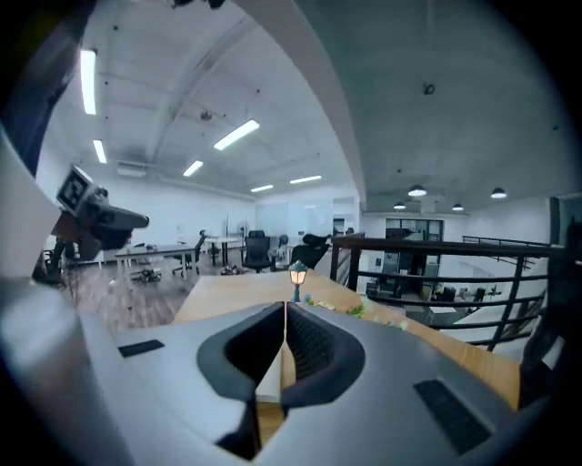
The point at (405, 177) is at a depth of 423 centimeters.
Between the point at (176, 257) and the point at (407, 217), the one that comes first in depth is the point at (176, 257).
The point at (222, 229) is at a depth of 573 centimeters.
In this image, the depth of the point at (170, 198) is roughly 408 centimeters.
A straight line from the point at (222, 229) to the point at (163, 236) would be 241 centimeters long.
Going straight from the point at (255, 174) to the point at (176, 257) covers 455 centimeters.
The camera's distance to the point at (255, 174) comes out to 569 centimeters.
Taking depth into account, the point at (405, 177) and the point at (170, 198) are 902 centimeters apart.
